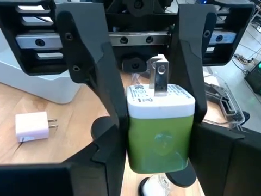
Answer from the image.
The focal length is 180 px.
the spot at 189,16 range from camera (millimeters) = 114
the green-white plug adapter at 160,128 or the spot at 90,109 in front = green-white plug adapter at 160,128
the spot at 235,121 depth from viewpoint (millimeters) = 519
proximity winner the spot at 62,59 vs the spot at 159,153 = spot at 159,153
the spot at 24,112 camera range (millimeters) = 320
